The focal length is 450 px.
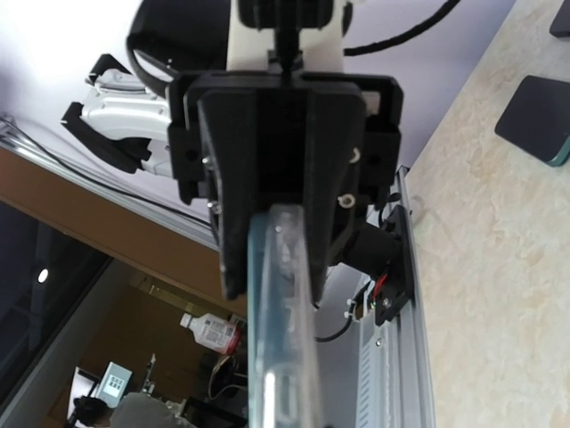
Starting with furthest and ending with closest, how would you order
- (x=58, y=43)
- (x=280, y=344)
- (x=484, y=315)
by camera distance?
(x=58, y=43) > (x=484, y=315) > (x=280, y=344)

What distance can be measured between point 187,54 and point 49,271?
5889 mm

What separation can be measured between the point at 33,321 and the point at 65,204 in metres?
4.389

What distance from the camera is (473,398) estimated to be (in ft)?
1.009

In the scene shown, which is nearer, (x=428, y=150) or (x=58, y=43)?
(x=428, y=150)

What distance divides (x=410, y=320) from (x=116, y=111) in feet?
1.201

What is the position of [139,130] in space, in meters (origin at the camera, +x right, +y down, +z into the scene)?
(-0.133, -0.079, 0.415)

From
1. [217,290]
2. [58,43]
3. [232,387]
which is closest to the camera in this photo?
[58,43]

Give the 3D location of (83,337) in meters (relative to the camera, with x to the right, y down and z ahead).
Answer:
(-2.693, 1.681, 5.798)

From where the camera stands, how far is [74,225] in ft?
5.584

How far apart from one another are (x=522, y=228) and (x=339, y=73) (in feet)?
0.803

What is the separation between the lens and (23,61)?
0.767m

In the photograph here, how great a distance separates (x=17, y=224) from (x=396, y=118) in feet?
16.588

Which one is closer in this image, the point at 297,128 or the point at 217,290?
the point at 297,128

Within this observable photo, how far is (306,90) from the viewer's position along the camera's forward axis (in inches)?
6.43

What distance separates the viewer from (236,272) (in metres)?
0.130

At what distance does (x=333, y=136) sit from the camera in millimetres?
150

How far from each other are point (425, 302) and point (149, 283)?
659.8 cm

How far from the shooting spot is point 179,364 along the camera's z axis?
5.862 meters

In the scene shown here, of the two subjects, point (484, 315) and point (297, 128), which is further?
point (484, 315)

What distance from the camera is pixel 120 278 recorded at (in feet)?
21.473

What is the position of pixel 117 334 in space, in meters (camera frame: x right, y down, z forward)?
(-2.253, 1.661, 5.952)

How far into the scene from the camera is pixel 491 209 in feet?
1.338
